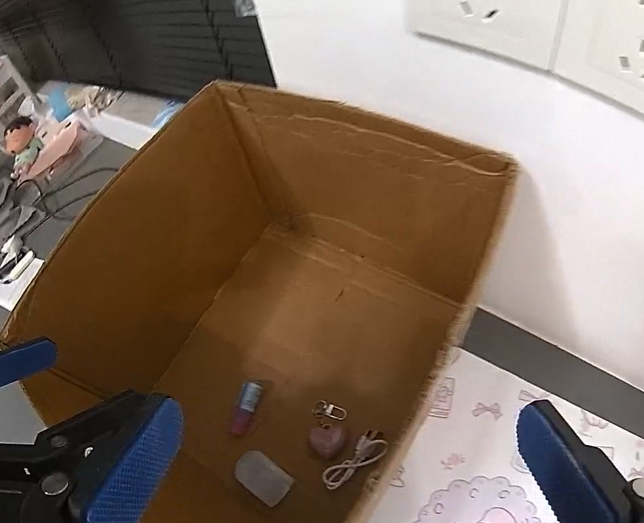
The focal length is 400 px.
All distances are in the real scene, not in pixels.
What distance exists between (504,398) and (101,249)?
39.9 cm

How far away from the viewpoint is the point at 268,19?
265mm

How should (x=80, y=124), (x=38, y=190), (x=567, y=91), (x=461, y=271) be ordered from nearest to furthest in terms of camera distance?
(x=567, y=91) < (x=461, y=271) < (x=38, y=190) < (x=80, y=124)

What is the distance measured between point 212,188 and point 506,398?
0.363 meters

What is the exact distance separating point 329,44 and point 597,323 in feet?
1.073

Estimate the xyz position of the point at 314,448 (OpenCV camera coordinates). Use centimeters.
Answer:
(-0.9, 17.4, 35.0)

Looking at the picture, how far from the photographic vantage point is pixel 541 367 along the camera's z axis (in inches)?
14.35

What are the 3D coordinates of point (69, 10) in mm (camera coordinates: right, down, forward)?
(-438, -435, 489)

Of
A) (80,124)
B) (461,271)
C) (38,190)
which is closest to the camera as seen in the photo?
(461,271)

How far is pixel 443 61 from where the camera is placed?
215 millimetres

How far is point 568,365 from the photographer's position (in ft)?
1.177

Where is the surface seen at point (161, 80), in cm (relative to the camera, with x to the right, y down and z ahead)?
(-23.6, -26.7, 51.6)

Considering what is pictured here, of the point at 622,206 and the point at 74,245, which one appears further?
the point at 74,245

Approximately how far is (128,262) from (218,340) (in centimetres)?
14.5

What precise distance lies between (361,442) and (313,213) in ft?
0.803

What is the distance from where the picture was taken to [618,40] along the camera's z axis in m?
0.130

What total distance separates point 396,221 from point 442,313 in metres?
0.114

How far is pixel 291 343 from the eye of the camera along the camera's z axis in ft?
1.367

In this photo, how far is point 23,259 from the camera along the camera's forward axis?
0.593 metres

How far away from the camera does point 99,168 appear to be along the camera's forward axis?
68.2 centimetres

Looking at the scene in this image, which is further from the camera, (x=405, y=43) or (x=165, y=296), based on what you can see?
(x=165, y=296)

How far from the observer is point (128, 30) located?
0.454 meters

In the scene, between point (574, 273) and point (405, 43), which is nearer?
point (405, 43)
